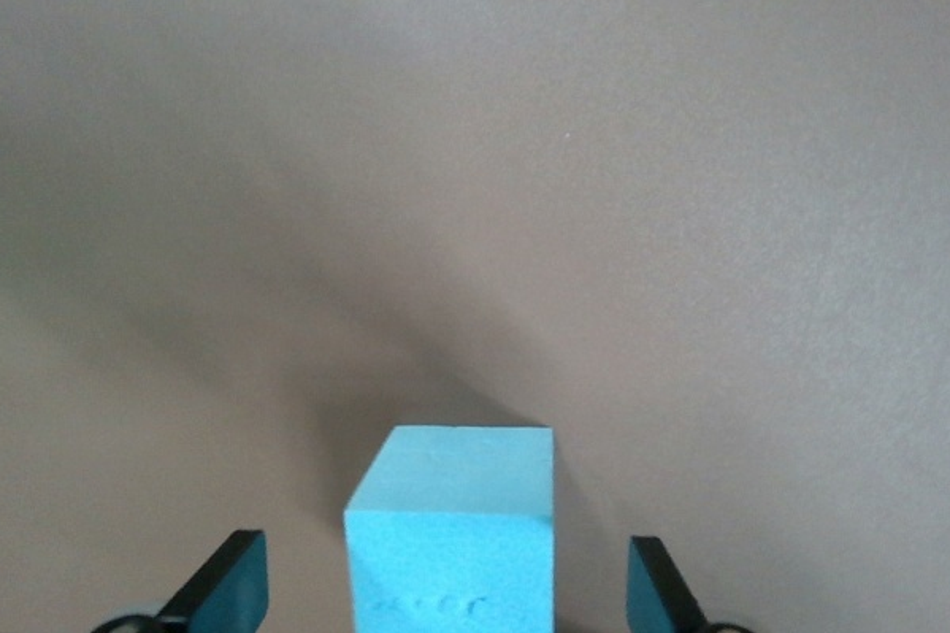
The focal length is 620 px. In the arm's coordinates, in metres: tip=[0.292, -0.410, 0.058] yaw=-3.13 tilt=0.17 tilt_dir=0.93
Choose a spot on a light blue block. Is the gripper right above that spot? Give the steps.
Light blue block: at (455, 554)
Spot straight below the gripper: (451, 555)
Gap right in the image ≈ 0.001 m
Gap up in the image ≈ 0.000 m
Image right, in the arm's axes = (cos(yaw), sin(yaw)) = (cos(-3.13), sin(-3.13)) = (-1.000, -0.012)
Image up, in the arm's axes = (-sin(yaw), cos(yaw)) = (0.012, -1.000)
Move = gap right · image right + gap up · image up = 0.001 · (-1.000, -0.012) + 0.000 · (0.012, -1.000) = (-0.001, 0.000) m
Target = tip + move = (0.292, -0.410) + (-0.001, 0.000) = (0.291, -0.410) m
Distance to move = √((-0.001)² + 0.000²) = 0.001 m
Lined up (within 0.02 m)? 0.001 < 0.02, so yes
